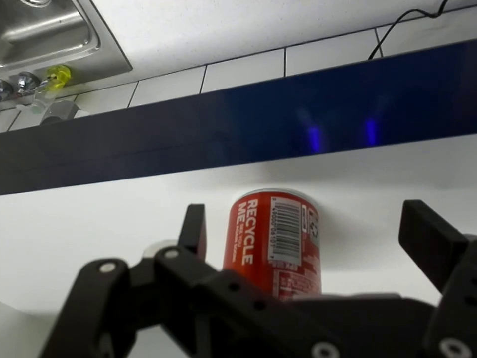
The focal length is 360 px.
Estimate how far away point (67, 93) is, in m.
1.054
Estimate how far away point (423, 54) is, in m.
0.217
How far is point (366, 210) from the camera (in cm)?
22.0
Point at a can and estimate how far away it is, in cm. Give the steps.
Position in the image: (268, 238)
Opposite edges: (225, 244), (319, 244)
Size in pixels = 319 - 225 = 94 px
Physical size ≈ 5.5 cm
Depth = focal length * physical size / size in pixels = 360 * 5.5 / 94 = 21.1 cm
